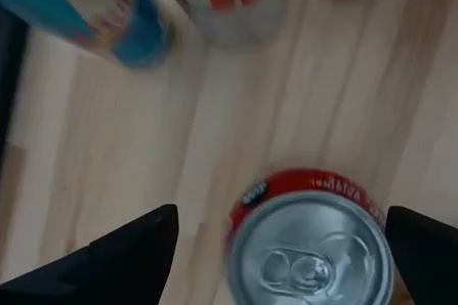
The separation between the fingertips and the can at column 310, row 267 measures 1.6 centimeters.
